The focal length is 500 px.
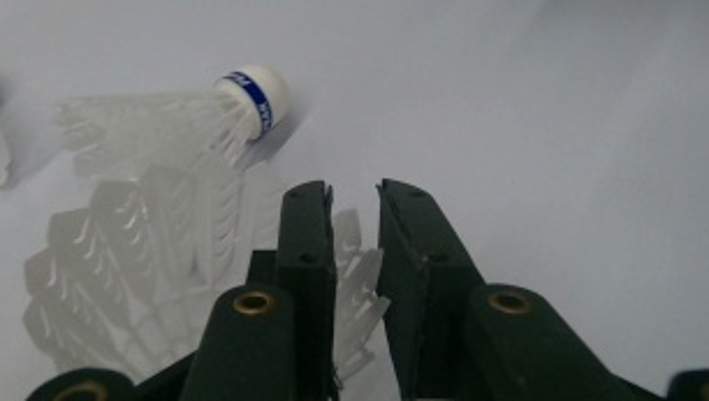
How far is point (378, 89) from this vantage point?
0.20 m

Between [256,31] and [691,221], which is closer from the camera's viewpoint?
[691,221]

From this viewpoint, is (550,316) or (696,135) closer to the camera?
(550,316)

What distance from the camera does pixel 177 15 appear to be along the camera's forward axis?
0.812 feet

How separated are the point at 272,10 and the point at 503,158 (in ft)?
0.43

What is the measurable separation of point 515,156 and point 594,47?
5.9cm

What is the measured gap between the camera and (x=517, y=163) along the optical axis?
17.8 centimetres

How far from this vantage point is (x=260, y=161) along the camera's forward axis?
0.19 metres

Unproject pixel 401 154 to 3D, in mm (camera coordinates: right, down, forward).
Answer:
(17, -17, 186)

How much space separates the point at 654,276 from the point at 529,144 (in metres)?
0.06

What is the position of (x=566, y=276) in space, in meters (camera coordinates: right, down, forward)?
(0.062, 0.023, 0.156)

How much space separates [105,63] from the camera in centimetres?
23.6

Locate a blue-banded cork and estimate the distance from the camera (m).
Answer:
(258, 100), 0.180 m

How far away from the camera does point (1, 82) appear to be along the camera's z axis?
0.24 metres

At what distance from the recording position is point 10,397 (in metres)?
0.15

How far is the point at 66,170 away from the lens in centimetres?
20.3

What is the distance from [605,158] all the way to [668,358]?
0.06 m

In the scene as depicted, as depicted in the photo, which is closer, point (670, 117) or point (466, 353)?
point (466, 353)
